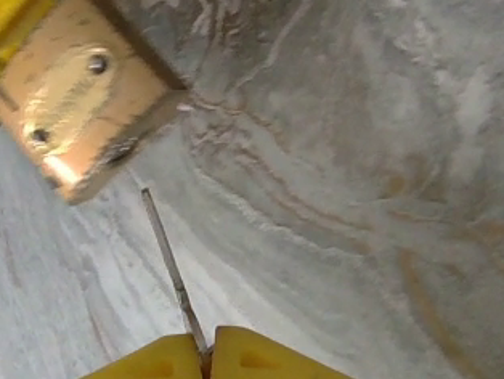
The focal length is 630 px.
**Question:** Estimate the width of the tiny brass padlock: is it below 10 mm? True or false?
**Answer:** false

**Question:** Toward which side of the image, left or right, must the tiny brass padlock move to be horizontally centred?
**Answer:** right

